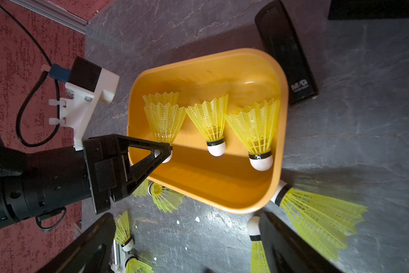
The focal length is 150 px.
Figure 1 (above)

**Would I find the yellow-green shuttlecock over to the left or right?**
left

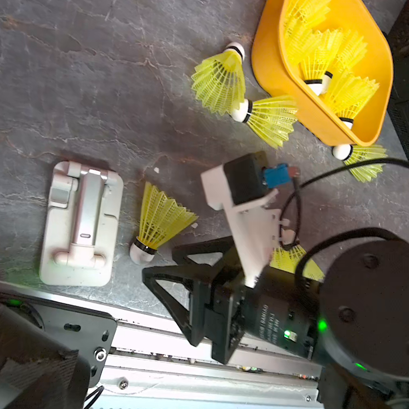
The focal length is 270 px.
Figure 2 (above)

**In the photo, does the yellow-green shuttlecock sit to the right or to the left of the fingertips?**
right

